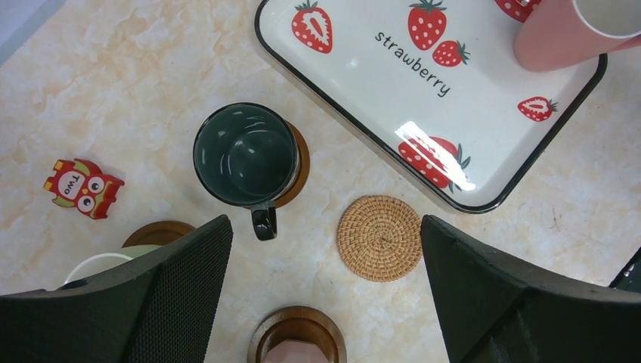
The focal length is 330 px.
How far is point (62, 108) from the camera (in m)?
0.378
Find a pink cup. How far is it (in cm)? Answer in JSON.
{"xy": [575, 29], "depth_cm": 29.2}
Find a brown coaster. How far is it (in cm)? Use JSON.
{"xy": [297, 323], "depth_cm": 36.0}
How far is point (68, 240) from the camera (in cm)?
36.9
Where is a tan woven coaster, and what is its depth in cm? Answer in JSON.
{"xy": [379, 227], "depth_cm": 37.1}
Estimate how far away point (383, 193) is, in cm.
37.9
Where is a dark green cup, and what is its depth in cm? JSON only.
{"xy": [246, 147], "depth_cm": 36.4}
